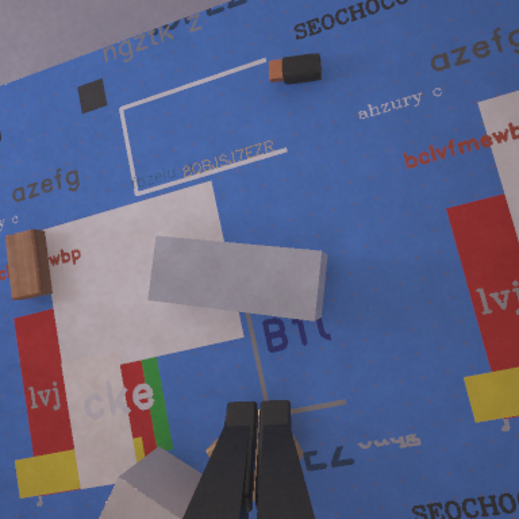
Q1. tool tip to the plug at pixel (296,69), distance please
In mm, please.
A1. About 217 millimeters.

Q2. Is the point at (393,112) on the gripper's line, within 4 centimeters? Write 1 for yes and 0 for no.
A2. 0

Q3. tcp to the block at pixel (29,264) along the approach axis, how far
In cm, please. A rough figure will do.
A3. About 17 centimeters.

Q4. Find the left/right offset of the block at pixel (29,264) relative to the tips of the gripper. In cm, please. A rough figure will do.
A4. Left by 17 centimeters.

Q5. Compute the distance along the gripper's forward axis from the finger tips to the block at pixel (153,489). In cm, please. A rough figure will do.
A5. About 6 centimeters.

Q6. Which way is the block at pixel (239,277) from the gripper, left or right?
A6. Left.

